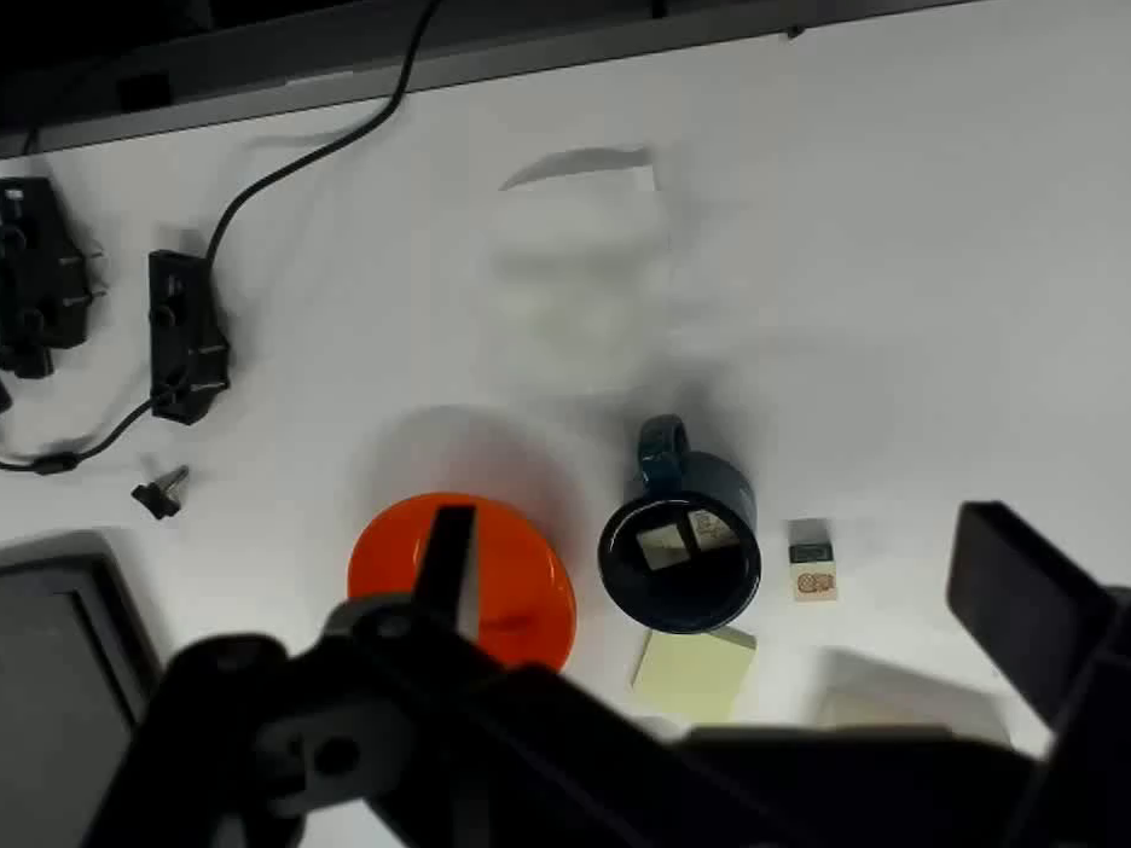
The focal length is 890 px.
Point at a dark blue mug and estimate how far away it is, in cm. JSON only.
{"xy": [677, 538], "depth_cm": 59.8}
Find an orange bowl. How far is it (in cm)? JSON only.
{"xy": [527, 608], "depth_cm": 67.5}
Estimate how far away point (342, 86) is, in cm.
58.0
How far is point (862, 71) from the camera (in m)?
0.519
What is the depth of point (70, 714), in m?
0.755
